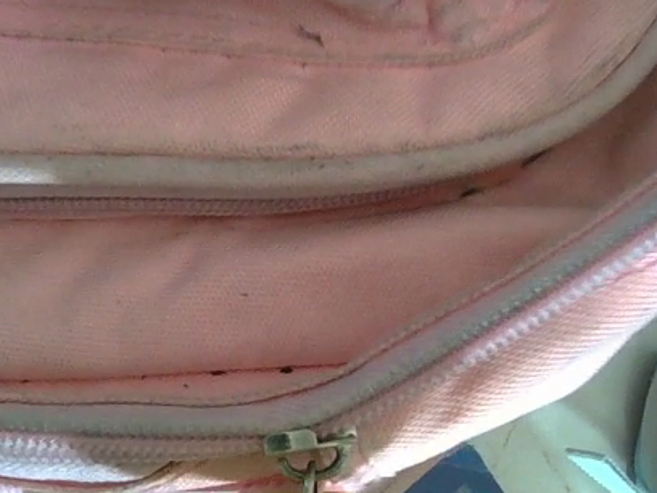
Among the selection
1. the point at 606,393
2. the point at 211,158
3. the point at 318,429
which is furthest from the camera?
the point at 606,393

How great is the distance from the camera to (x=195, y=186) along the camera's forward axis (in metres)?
0.115

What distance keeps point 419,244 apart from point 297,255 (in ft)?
0.074

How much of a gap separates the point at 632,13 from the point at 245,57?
7.3cm

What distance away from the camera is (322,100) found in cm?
12.0

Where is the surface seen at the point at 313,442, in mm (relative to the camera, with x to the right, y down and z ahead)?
(-2, 27, 86)

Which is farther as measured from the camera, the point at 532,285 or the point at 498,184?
the point at 498,184

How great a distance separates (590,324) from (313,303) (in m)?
0.044

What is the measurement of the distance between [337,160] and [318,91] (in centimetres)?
1.5

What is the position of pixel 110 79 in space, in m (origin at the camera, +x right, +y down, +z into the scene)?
(-0.041, -0.031, 0.118)

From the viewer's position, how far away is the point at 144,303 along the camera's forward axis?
0.107 metres

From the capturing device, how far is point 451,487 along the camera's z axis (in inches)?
8.64

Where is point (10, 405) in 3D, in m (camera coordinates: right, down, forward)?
(-0.049, 0.024, 0.093)

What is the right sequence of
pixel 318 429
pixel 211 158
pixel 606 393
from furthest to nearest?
pixel 606 393 > pixel 211 158 > pixel 318 429

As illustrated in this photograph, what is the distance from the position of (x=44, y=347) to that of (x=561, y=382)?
0.270ft

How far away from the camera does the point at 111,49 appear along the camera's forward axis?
4.77 inches

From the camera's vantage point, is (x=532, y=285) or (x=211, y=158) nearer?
(x=532, y=285)

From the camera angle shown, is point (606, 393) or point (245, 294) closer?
point (245, 294)

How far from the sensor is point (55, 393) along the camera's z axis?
96mm

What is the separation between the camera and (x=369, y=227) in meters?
0.119

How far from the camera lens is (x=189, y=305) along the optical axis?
0.107m

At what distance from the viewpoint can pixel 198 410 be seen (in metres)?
0.091
